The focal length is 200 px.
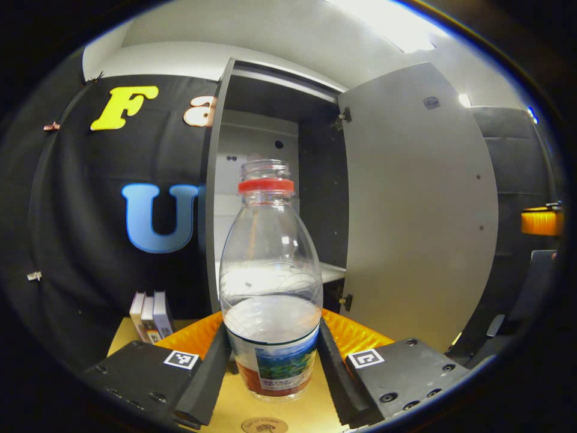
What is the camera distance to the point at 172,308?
2.057ft

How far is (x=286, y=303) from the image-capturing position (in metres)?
0.09

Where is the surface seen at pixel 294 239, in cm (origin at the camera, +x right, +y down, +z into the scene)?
(0.3, 1.4, 10.1)

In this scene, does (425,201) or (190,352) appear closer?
(190,352)

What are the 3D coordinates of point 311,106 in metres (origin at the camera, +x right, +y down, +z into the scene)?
(0.089, -0.426, 0.559)

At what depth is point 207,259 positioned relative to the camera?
303mm

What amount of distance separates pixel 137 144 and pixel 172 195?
0.30m

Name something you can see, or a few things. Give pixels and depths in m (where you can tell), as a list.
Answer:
- bottle [271, 288]: 0.090 m
- table [309, 415]
- cabinet [255, 150]: 0.675 m
- round coaster [264, 426]

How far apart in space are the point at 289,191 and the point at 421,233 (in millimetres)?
357

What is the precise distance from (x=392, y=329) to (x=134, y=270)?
0.89 m

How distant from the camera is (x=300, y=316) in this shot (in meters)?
0.09

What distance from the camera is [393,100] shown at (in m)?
0.34

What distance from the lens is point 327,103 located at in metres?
0.52

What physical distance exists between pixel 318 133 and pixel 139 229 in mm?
785

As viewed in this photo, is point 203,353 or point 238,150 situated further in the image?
point 238,150

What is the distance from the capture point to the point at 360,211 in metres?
0.47

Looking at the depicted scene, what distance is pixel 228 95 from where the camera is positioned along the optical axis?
1.582 ft

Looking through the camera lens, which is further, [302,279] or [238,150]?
[238,150]
